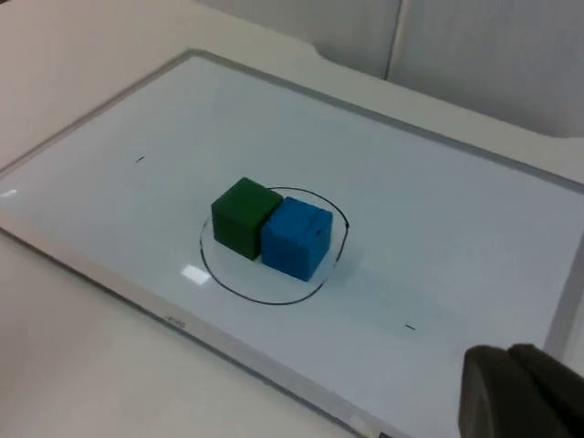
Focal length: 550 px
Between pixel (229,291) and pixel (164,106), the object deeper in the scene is pixel (164,106).
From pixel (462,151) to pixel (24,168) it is 49.9 centimeters.
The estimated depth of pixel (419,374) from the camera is 45.4 centimeters.
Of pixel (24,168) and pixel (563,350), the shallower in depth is pixel (563,350).
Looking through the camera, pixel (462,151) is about 66.4 centimeters away.
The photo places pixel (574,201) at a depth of 60.9 centimeters.
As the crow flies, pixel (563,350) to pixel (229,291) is 29.3 centimeters.
